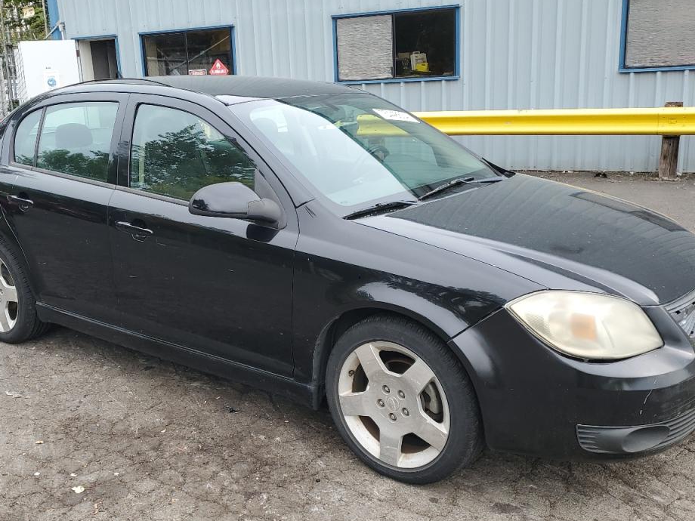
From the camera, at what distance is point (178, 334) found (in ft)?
12.5

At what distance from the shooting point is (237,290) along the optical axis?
3.49m

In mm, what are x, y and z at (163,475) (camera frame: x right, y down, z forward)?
(-796, 929, 3296)

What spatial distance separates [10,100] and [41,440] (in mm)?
17271

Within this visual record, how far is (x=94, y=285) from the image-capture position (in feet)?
13.5

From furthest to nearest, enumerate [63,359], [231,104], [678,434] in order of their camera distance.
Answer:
[63,359], [231,104], [678,434]

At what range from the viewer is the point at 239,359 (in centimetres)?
360

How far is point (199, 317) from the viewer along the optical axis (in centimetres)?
368

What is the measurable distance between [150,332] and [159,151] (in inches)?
36.3

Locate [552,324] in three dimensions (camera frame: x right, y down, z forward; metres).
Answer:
(0.73, 0.23, 2.75)

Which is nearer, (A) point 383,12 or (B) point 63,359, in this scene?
(B) point 63,359

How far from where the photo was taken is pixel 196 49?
47.1ft

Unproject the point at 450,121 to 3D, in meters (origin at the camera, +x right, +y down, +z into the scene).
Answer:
(1.45, -1.96, 10.96)

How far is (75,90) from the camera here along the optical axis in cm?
443

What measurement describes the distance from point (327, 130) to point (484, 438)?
169 centimetres

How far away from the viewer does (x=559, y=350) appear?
2.72 meters

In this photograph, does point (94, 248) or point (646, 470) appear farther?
point (94, 248)

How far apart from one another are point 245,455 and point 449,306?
1.22 metres

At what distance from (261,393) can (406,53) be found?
9.18 m

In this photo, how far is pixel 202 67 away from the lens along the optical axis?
1434cm

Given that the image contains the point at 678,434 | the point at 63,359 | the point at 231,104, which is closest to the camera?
the point at 678,434

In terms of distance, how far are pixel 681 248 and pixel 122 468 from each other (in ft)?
8.53

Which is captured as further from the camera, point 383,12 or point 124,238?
point 383,12
